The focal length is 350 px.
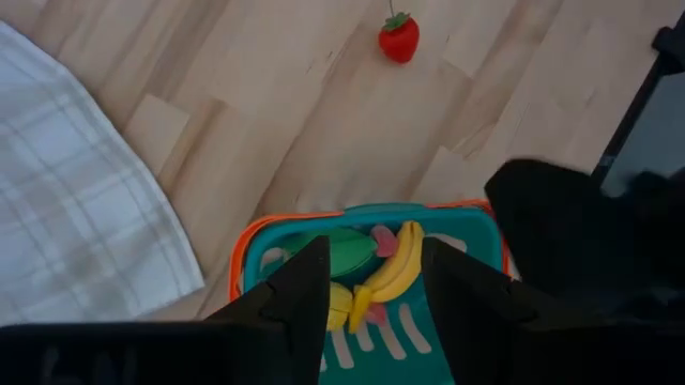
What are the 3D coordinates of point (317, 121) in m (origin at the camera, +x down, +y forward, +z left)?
(-0.075, 0.347, 0.028)

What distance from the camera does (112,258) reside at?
30.5 cm

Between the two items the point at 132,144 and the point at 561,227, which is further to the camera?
the point at 132,144

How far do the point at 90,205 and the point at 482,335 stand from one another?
13.47 inches

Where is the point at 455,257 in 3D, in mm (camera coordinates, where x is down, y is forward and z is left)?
(16, 88, -28)

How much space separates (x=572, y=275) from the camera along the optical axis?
122 millimetres

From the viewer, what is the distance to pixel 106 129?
296 millimetres

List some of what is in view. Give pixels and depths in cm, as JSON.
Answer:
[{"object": "yellow banana", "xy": [395, 271], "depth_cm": 35.0}]

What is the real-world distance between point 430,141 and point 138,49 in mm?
294

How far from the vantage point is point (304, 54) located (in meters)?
0.337

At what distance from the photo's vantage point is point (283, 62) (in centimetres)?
33.3

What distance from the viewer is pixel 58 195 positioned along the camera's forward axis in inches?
11.55

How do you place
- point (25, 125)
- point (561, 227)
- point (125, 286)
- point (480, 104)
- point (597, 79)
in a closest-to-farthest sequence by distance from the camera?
point (561, 227), point (25, 125), point (125, 286), point (480, 104), point (597, 79)

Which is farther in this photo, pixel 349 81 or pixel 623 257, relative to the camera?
pixel 349 81

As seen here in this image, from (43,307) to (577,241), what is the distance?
1.268 feet

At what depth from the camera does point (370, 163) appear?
36.4 centimetres

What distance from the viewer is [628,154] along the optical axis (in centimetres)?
43.8

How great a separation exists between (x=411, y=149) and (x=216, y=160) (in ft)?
0.653
